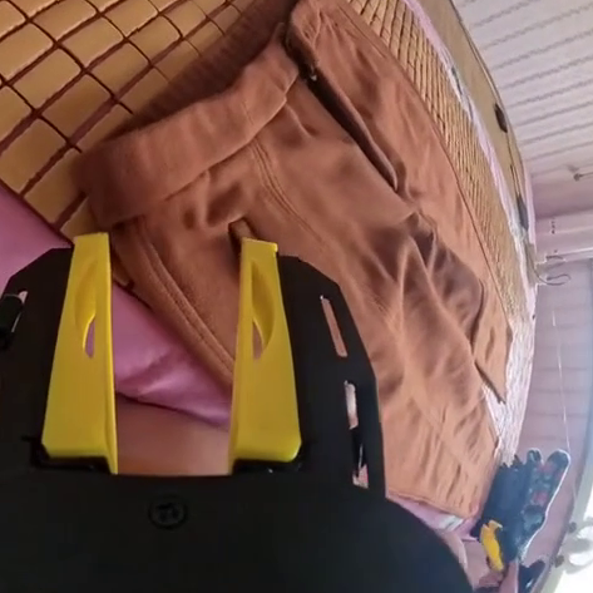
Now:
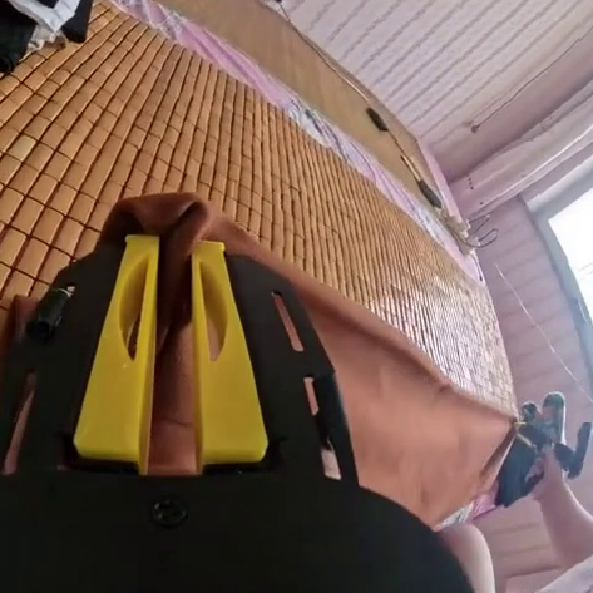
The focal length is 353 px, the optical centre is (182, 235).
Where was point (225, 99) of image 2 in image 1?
[396, 11]
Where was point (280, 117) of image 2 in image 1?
[435, 56]
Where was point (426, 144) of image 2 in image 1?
[529, 170]
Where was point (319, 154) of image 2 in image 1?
[457, 109]
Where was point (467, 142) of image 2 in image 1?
[565, 186]
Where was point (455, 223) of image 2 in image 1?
[532, 252]
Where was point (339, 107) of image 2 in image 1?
[475, 85]
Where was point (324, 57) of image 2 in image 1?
[468, 37]
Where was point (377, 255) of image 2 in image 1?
[482, 227]
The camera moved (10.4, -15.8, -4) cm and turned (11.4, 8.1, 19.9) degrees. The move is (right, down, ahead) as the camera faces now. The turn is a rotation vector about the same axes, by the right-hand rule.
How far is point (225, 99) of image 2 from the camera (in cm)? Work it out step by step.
Same point in image 1: (396, 11)
Lens distortion: too large to triangulate
Depth ~ 78.7 cm
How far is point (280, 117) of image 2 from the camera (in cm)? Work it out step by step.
Same point in image 1: (435, 56)
Lens distortion: too large to triangulate
Depth ~ 90.7 cm
